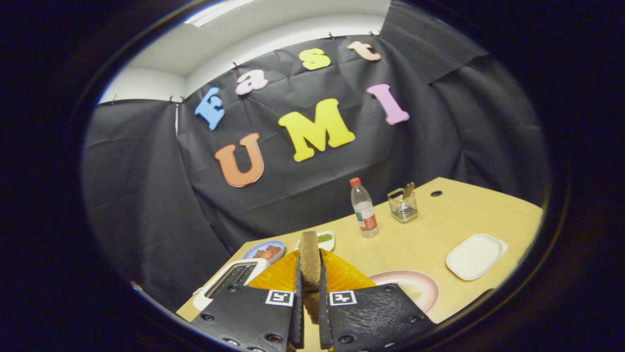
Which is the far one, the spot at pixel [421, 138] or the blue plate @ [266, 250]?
The spot at pixel [421, 138].

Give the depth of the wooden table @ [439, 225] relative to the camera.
33.6 centimetres.

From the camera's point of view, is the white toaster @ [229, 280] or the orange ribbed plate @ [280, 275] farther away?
The white toaster.

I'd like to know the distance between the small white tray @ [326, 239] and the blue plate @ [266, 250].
28.0 centimetres.

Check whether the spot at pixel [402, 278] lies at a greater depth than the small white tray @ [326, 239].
No.

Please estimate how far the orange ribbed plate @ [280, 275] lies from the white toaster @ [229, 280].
23.5 centimetres.

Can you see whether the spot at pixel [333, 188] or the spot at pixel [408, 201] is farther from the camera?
The spot at pixel [333, 188].

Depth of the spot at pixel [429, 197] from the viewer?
52.7 centimetres.

